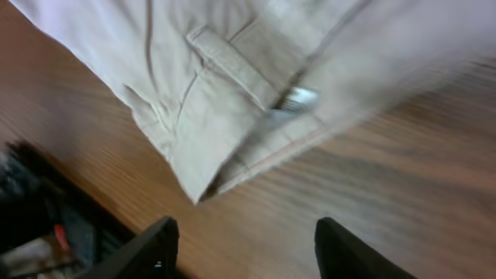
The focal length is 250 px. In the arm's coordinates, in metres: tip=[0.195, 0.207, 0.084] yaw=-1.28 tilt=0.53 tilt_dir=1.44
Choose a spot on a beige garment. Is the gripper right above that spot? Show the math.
Beige garment: pixel (176, 57)
Where the gripper would land: (308, 164)
Gap right in the picture ≈ -0.110 m
Gap up in the picture ≈ 0.074 m
Picture right, in the arm's axes = (cos(yaw), sin(yaw)) = (cos(-1.28), sin(-1.28)) = (0.287, -0.958)
Picture up, in the arm's axes = (-sin(yaw), cos(yaw)) = (0.958, 0.287)
Move = gap right * picture right + gap up * picture up = -0.110 * (0.287, -0.958) + 0.074 * (0.958, 0.287) = (0.039, 0.127) m
New position = tip + move = (0.195, 0.207) + (0.039, 0.127) = (0.234, 0.334) m
Length of the move = sqrt(0.039^2 + 0.127^2) = 0.133 m
Lined up (within 0.02 m)? 0.133 >= 0.02, so no
